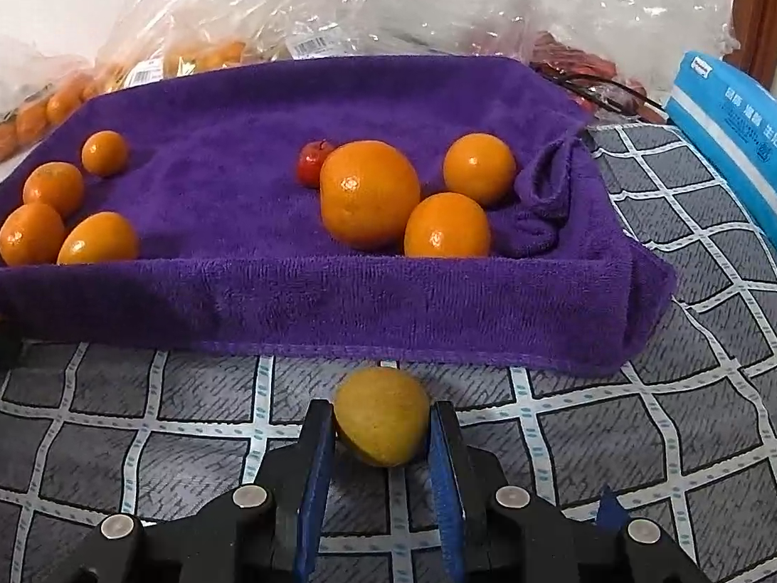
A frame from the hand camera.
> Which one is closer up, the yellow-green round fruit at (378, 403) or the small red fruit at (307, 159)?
the yellow-green round fruit
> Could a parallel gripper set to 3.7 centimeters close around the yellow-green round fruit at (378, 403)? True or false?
true
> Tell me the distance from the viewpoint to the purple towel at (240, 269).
12.7 centimeters
